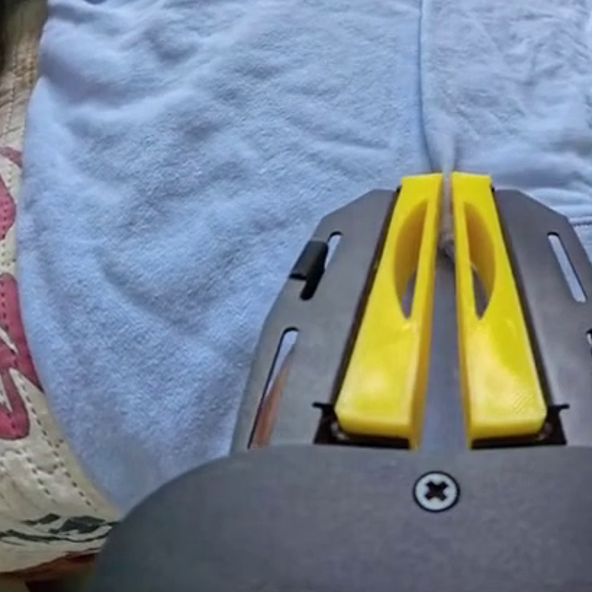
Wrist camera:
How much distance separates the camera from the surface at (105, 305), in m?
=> Approximately 0.190 meters.
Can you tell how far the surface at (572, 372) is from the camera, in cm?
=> 6.3 centimeters, roughly.
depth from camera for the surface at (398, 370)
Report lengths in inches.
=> About 3.0 inches.
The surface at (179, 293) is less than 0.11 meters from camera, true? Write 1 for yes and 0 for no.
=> 0
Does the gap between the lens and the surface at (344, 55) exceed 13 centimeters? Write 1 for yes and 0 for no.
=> 1
